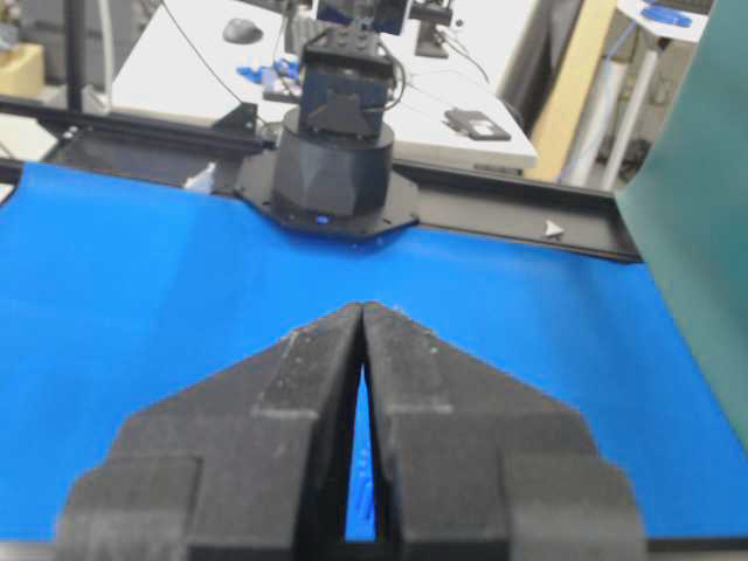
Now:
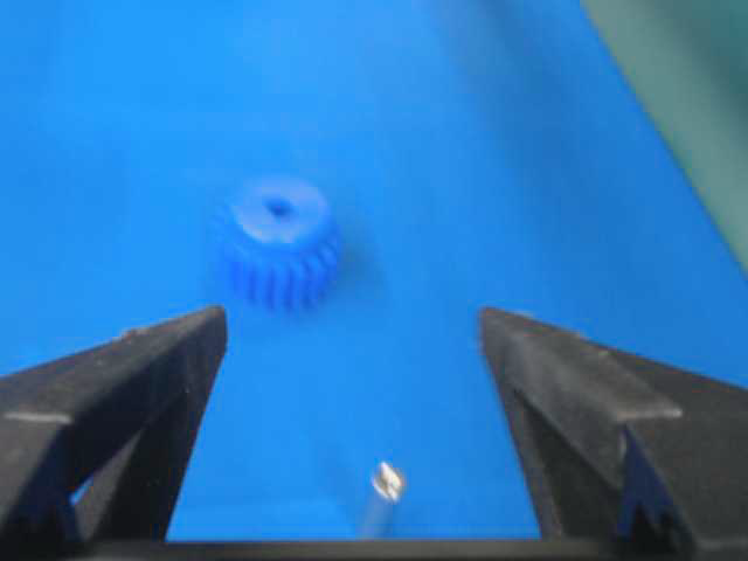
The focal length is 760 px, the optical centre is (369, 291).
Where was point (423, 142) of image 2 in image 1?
hidden
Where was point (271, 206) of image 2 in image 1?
hidden
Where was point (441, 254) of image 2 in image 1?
hidden
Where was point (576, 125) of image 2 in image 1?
[664, 412]
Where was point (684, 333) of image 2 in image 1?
out of view
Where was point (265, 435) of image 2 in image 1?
out of view
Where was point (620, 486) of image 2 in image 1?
on the gripper
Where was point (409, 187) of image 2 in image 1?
hidden
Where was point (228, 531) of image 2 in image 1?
out of view
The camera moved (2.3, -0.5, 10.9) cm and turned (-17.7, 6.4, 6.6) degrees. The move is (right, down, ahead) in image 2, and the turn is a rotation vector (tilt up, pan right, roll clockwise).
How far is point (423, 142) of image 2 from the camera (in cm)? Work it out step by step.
In image 1: hidden, so can't triangulate
Estimated depth: about 51.8 cm
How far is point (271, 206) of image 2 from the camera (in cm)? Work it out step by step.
In image 1: hidden, so can't triangulate
Estimated depth: about 38.3 cm
